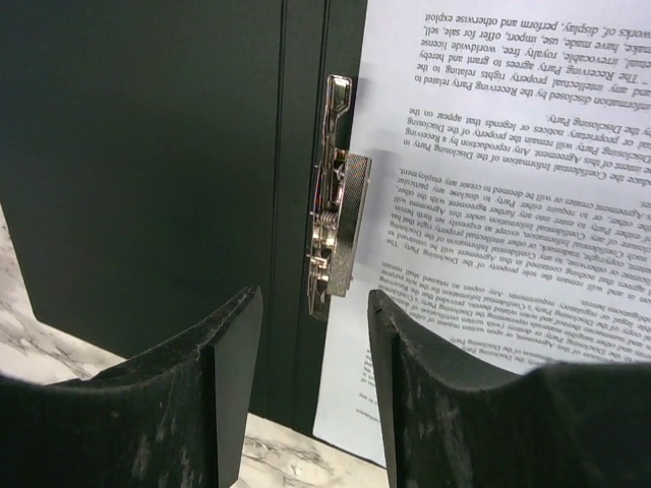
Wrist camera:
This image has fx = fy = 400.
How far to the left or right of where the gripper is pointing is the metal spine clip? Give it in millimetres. 12mm to the right.
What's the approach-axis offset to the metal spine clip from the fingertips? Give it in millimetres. 60mm.
